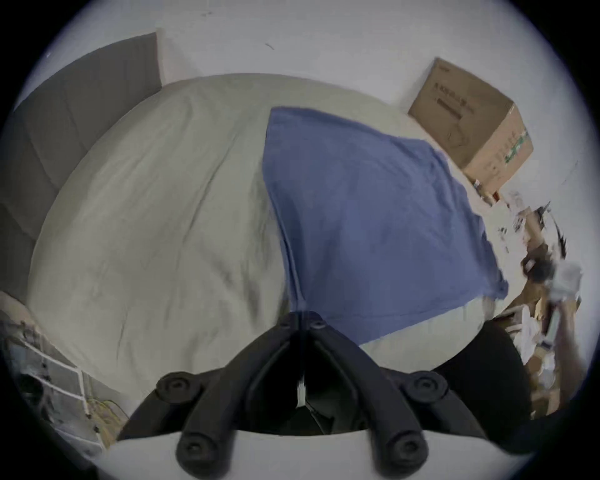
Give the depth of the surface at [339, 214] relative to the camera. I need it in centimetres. It's 24.5cm away.
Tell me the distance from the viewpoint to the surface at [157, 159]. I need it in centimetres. It's 23.9cm away.
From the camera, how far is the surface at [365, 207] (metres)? It's about 0.263m away.
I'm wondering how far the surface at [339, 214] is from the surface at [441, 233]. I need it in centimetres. Roughly 22.1cm in a straight line.
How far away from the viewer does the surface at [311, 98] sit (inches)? It's about 19.8in away.
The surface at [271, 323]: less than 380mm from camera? yes
